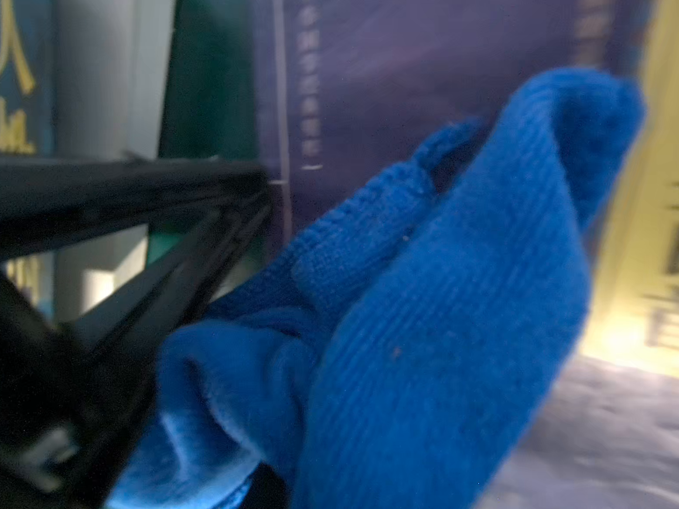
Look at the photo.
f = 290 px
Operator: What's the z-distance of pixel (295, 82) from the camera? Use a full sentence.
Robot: Pixel (295, 82) appears at a camera distance of 0.08 meters.
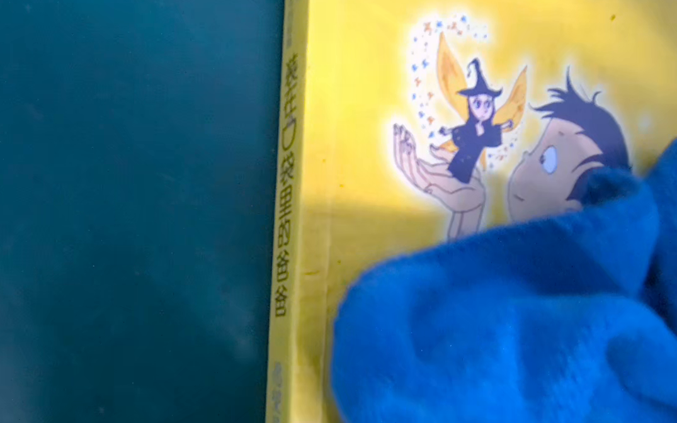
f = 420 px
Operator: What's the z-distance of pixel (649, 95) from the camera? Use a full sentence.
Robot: Pixel (649, 95) appears at a camera distance of 0.15 meters.
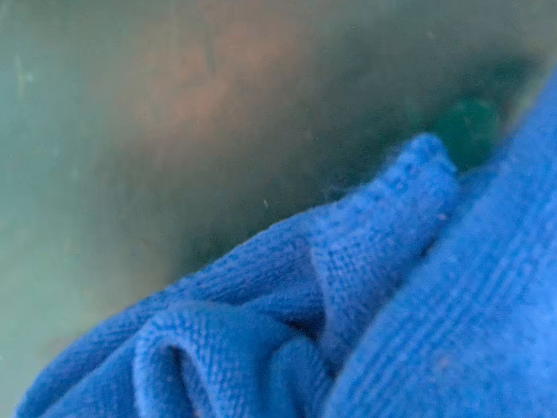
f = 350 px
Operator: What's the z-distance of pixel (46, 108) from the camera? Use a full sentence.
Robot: Pixel (46, 108) appears at a camera distance of 0.09 meters.
